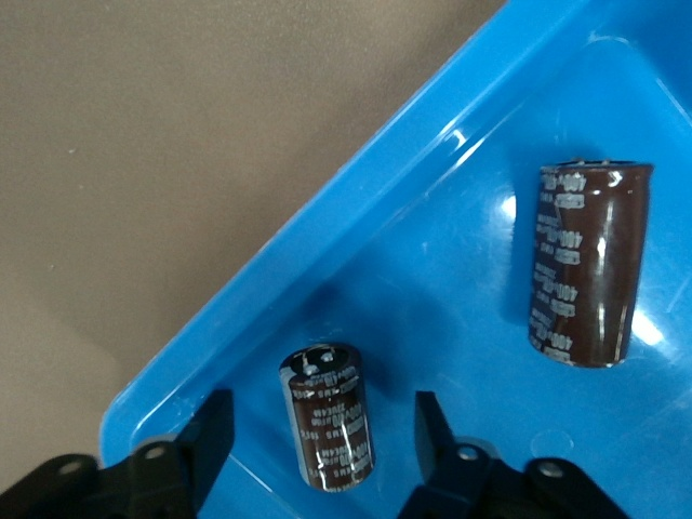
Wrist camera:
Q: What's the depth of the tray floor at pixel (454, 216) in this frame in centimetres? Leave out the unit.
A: 14.7
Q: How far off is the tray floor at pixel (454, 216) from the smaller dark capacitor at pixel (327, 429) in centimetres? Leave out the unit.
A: 8.7
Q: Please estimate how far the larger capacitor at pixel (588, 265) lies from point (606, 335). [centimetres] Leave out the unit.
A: 2.3
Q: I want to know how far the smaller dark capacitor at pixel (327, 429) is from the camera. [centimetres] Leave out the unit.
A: 14.6
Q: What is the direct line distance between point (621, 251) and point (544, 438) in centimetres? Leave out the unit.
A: 9.0
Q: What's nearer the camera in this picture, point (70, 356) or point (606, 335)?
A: point (606, 335)
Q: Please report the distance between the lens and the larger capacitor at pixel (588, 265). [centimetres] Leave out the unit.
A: 12.1
